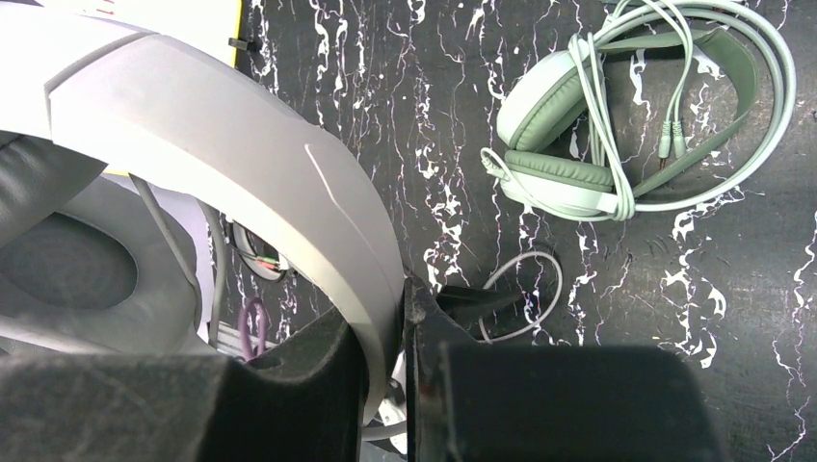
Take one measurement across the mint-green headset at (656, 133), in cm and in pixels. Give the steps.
Actual size ~ 17.3 cm
Opposite edges: (586, 39), (707, 200)
Size in the image = sqrt((707 - 586)**2 + (200 - 39)**2) = 201 px
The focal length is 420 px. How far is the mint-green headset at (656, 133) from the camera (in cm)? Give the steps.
Depth = focal length * actual size / size in the image = 420 * 17.3 / 201 = 36.1 cm
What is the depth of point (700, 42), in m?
0.33
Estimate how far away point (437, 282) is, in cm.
55.8
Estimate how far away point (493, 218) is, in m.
0.50
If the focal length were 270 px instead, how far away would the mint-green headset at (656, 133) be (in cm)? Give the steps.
Depth = focal length * actual size / size in the image = 270 * 17.3 / 201 = 23.2 cm
